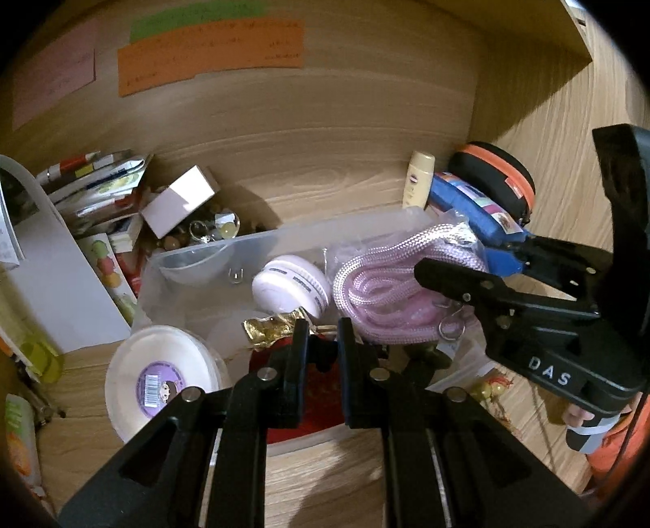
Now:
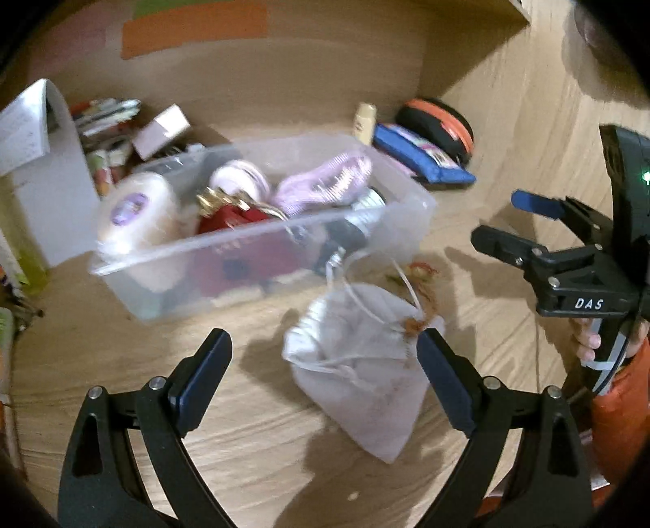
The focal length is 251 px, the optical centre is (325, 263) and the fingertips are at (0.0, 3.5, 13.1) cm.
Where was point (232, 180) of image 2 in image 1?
[281, 292]
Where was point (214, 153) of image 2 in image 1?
[251, 239]
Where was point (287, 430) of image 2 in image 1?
out of view
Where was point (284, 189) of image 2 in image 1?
[347, 293]
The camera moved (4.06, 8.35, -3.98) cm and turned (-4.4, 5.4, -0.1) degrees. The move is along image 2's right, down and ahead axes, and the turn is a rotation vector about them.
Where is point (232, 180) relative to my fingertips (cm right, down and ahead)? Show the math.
Match in image 1: (281, 292)
Lens distortion: too large to triangulate
Depth by eye ≈ 21.4 cm
Right of the camera ≈ -8.7 cm
Down from the camera ≈ -7.7 cm
Offset = (right, down, depth) − fingertips = (-8.7, -7.7, 21.4) − (0.0, 3.5, 13.1) = (-8.7, -11.2, 8.3) cm
If I closed now, would that point be between the fingertips? no
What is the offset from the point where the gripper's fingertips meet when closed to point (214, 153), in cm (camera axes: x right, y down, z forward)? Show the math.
Match in image 1: (251, 239)
Lens distortion: too large to triangulate
Depth by eye ≈ 23.1 cm
Right of the camera ≈ -11.8 cm
Down from the camera ≈ -11.8 cm
Offset = (right, down, depth) − fingertips = (-11.8, -11.8, 23.1) − (0.0, 3.5, 13.1) = (-11.8, -15.3, 10.0) cm
If I closed now, would that point be between the fingertips? no
